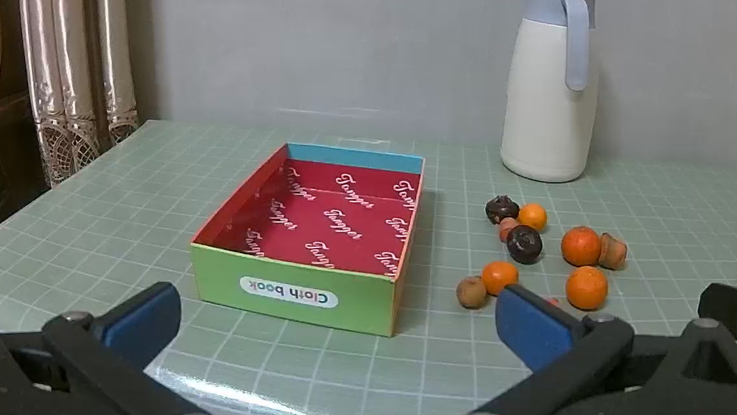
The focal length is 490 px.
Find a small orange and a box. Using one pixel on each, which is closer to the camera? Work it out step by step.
Small orange: at (586, 284), depth ≈ 36.2 cm
Box: at (311, 241), depth ≈ 47.6 cm
Comparison: 36.2 < 47.6
Closer: small orange
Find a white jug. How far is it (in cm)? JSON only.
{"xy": [554, 78], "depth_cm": 54.8}
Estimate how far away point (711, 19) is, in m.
0.592
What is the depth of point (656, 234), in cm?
47.6
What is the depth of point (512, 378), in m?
0.302
